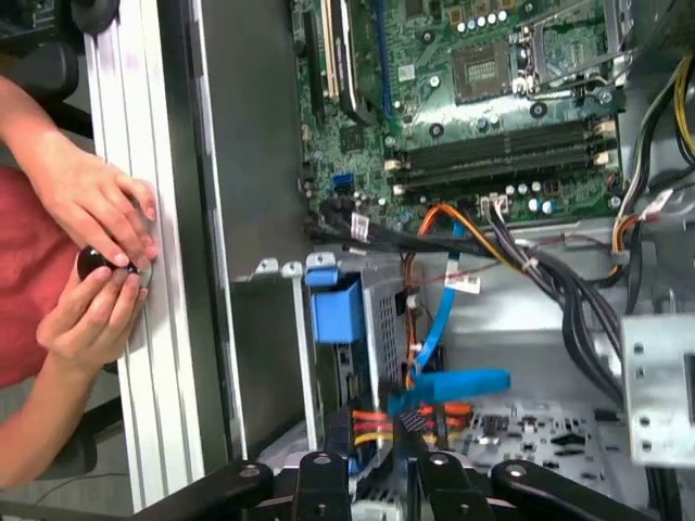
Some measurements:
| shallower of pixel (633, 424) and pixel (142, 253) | Pixel (633, 424) |
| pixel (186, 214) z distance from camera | 0.247 m |
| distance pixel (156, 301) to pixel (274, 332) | 0.238 m |
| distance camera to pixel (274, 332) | 0.325 m |
